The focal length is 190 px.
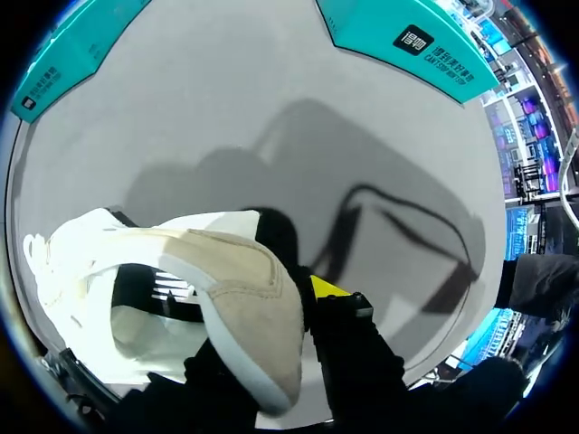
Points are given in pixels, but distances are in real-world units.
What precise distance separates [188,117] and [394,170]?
241 millimetres

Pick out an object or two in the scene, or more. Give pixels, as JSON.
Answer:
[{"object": "sneaker", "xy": [226, 272]}, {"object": "black cable", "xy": [419, 205]}]

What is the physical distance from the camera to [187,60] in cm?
16.2

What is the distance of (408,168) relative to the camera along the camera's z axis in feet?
0.698

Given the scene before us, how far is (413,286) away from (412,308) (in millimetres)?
36

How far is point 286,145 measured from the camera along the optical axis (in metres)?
0.181

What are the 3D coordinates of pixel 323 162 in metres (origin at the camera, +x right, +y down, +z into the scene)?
(0.030, -0.046, 0.188)

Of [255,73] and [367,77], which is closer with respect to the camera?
[255,73]

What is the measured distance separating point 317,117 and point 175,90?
17.0 centimetres

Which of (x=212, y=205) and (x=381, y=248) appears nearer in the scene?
(x=212, y=205)

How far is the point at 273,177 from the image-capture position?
0.176 meters

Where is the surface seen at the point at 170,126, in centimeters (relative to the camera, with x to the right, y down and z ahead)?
(-12.9, -8.6, 15.7)

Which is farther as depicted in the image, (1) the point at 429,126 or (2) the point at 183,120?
(1) the point at 429,126

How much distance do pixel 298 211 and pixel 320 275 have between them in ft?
0.220

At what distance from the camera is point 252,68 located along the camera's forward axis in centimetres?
17.9

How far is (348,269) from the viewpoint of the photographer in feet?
0.609

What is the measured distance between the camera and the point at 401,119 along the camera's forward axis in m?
0.218

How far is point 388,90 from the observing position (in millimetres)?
219
